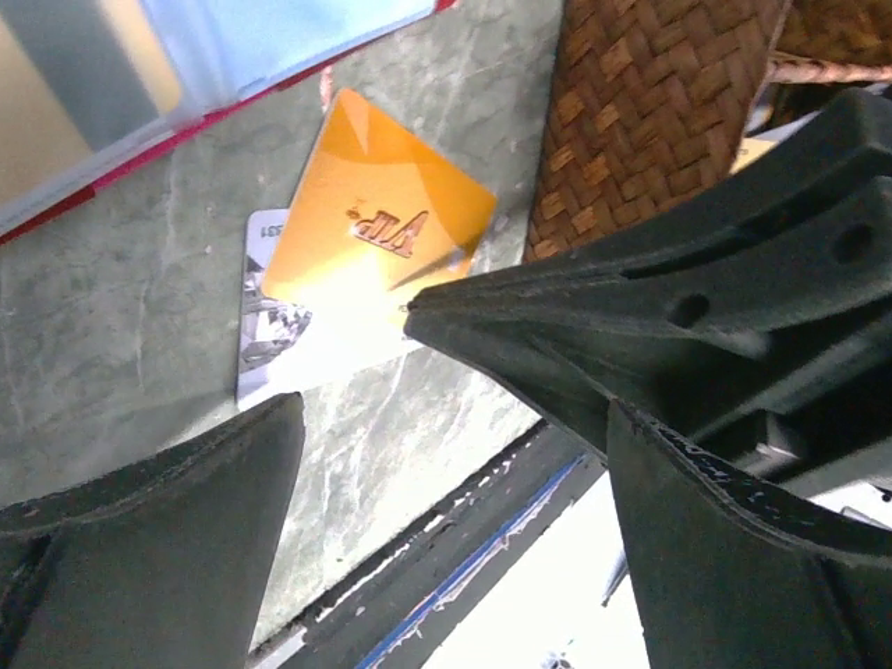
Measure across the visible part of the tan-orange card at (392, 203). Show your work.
Physical size ≈ 5.3 cm
Endpoints: (347, 312), (419, 141)
Size in the image = √((419 − 347)² + (312 − 141)²) = 186 px
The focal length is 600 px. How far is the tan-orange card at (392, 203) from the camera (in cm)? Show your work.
Distance = focal length × physical size ÷ size in the image = 600 × 5.3 ÷ 186 = 17.1 cm
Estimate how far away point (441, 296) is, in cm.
16.8
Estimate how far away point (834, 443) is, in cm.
13.2
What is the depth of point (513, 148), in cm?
21.3
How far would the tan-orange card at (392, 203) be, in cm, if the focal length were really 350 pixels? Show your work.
Distance = focal length × physical size ÷ size in the image = 350 × 5.3 ÷ 186 = 10.0 cm
